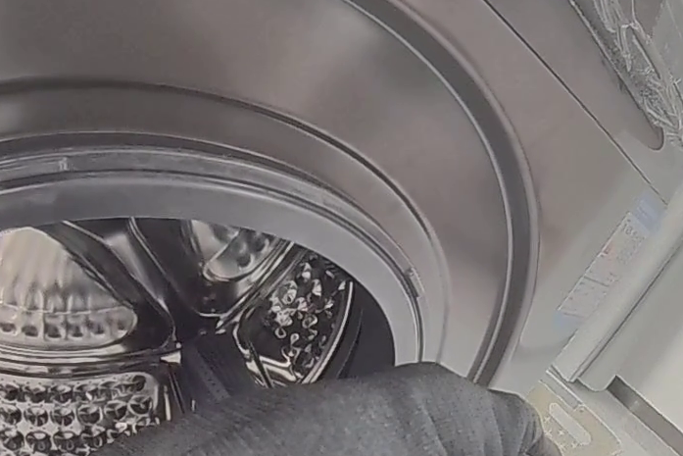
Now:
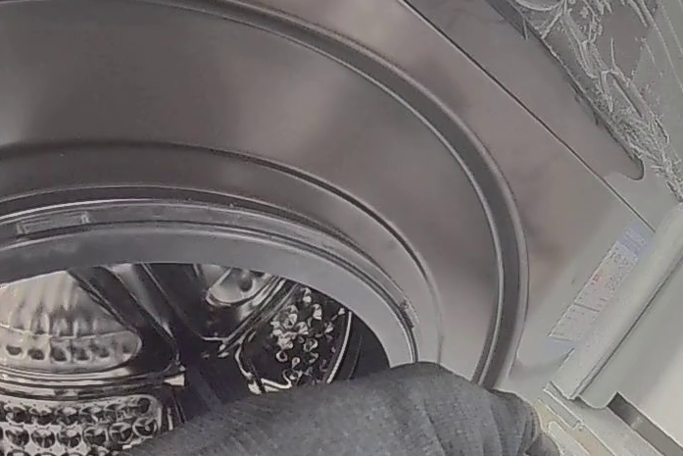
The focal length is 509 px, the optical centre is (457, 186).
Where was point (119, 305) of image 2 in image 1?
[114, 280]
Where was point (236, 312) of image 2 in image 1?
[234, 287]
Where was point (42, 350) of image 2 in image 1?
[36, 327]
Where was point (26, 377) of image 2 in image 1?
[19, 354]
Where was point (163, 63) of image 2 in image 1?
out of view
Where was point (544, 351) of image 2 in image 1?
[550, 329]
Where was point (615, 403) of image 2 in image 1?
[615, 386]
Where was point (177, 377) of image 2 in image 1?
[174, 354]
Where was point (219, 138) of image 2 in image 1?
[219, 82]
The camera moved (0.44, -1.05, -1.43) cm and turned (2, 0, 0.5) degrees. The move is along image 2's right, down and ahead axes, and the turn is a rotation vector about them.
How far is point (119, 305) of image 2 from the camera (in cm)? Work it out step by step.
In image 1: (114, 280)
Lens distortion: too large to triangulate
Depth ~ 45.5 cm
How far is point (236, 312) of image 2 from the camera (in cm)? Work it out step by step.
In image 1: (234, 287)
Lens distortion: too large to triangulate
Depth ~ 56.1 cm
